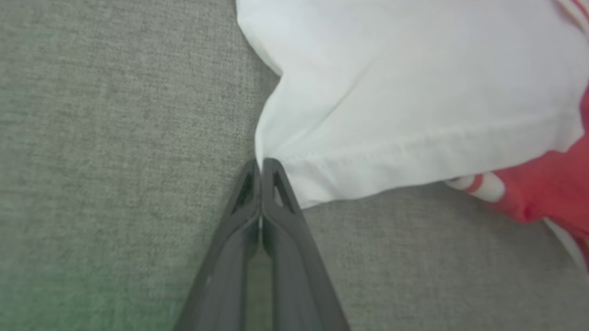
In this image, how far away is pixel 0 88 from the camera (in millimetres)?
75

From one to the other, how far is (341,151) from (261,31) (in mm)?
58

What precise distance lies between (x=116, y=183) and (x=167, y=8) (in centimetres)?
7.1

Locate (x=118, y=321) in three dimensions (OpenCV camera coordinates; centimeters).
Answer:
(-4.6, 4.2, 7.3)

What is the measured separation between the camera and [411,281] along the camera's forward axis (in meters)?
0.109

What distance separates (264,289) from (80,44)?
10.0cm

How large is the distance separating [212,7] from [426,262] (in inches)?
5.07

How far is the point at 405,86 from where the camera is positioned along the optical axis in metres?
0.110

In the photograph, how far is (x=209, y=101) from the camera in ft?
0.329

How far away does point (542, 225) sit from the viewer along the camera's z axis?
0.146 meters

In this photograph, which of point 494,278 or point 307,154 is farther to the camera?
point 494,278

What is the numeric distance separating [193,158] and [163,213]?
20 mm

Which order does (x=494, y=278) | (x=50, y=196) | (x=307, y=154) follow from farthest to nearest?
(x=494, y=278)
(x=307, y=154)
(x=50, y=196)

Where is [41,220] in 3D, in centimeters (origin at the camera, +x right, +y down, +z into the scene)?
(-6.8, 1.5, 7.1)

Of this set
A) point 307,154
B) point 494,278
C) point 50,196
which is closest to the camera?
point 50,196

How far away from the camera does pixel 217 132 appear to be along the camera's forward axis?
98mm

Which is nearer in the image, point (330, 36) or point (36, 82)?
point (36, 82)

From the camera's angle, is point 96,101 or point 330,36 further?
point 330,36

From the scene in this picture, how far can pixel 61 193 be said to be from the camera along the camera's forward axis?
0.245ft

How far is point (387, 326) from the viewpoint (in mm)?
101

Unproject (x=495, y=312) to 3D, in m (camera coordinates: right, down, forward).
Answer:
(0.076, 0.056, 0.119)

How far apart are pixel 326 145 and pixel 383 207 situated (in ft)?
0.108

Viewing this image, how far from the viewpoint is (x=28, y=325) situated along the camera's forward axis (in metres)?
0.064
